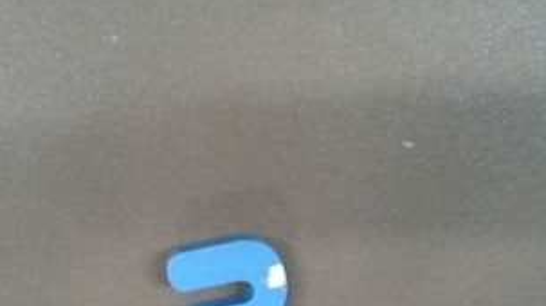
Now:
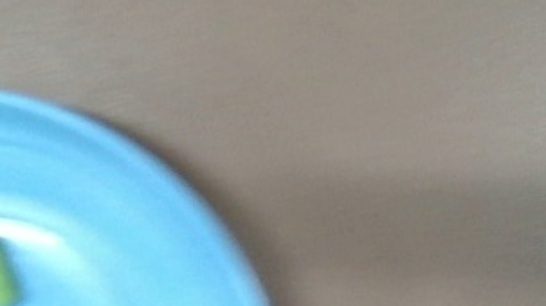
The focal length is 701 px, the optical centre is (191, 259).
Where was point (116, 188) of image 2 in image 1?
out of view
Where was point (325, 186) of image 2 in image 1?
out of view
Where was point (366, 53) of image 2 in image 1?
out of view
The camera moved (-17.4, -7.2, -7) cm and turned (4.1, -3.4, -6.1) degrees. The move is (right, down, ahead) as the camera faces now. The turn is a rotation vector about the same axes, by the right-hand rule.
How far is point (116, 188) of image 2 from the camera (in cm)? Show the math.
Same point in image 1: out of view, so can't triangulate
Depth ≈ 20.9 cm
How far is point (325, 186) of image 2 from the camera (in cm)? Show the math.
Same point in image 1: out of view, so can't triangulate
Depth ≈ 21.7 cm
